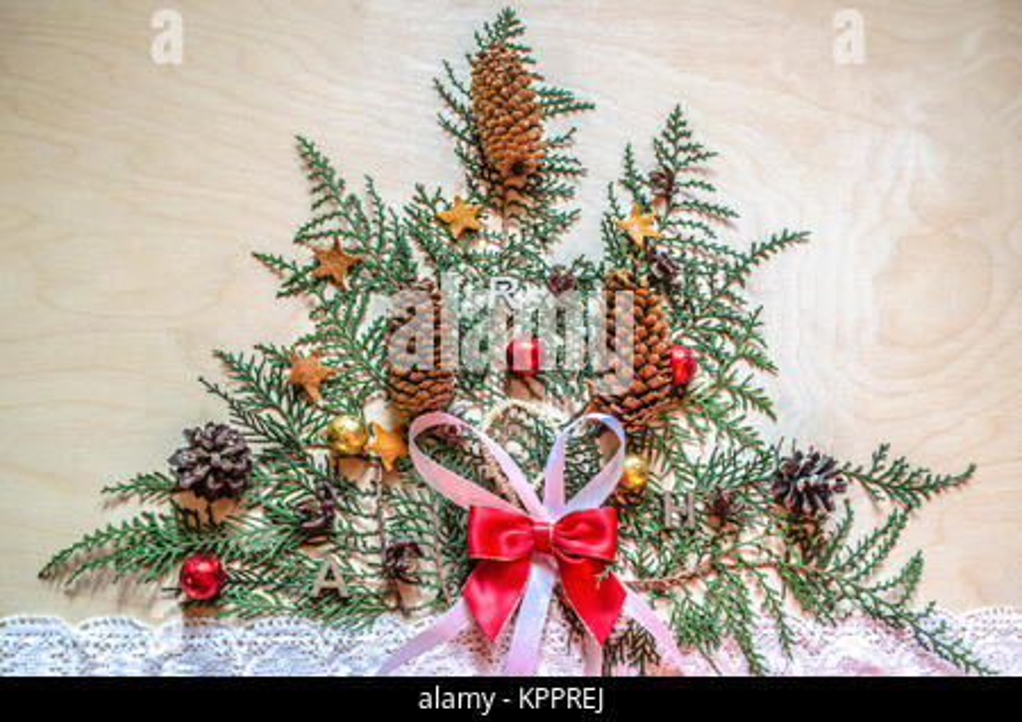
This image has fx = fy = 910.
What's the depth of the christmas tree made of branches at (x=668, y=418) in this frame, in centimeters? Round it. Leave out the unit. 57
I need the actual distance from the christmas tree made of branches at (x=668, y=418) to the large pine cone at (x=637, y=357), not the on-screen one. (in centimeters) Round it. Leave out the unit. 6
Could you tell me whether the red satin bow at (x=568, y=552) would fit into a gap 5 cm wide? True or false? False
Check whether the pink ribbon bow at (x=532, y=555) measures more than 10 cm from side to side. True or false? True
